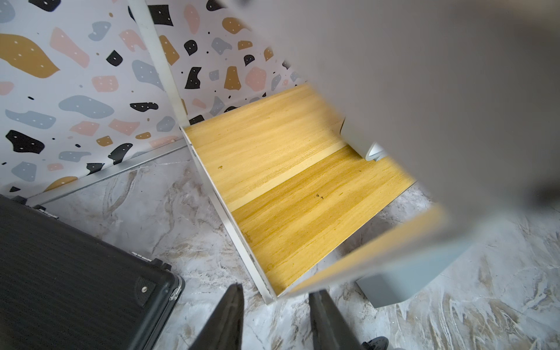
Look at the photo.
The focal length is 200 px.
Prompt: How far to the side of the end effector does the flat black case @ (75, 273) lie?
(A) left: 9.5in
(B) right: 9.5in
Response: (A) left: 9.5in

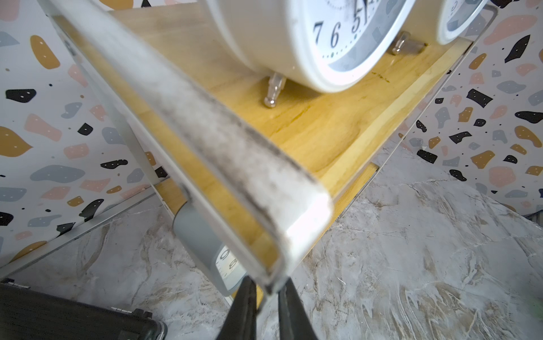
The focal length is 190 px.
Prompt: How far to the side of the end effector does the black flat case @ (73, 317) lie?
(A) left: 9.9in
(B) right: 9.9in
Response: (A) left: 9.9in

